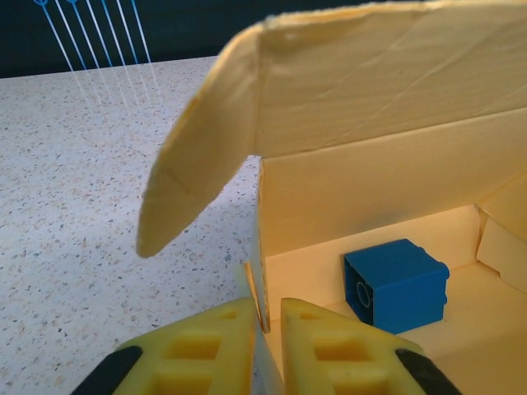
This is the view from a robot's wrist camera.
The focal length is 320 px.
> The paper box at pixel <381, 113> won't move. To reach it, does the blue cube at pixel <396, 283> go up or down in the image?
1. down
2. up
2
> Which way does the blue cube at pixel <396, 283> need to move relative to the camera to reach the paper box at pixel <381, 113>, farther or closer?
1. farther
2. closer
2
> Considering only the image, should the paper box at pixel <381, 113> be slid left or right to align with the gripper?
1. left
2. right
1
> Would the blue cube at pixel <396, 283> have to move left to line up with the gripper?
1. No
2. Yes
2
